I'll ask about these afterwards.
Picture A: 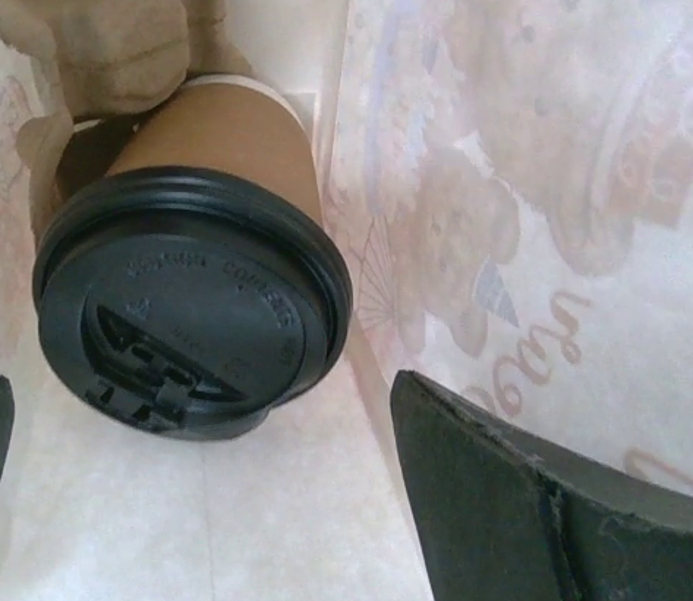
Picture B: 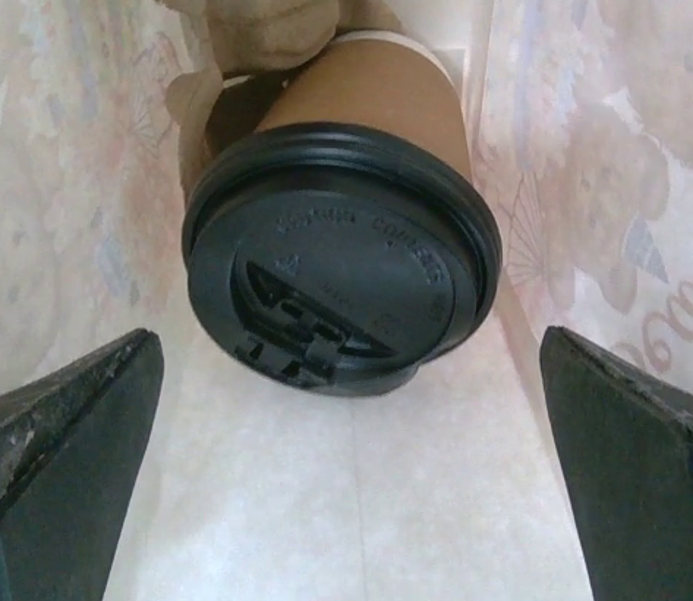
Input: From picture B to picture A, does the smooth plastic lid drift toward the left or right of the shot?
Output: left
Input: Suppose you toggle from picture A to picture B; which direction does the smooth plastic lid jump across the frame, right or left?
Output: right
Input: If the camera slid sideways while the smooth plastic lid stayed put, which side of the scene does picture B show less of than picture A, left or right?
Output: right
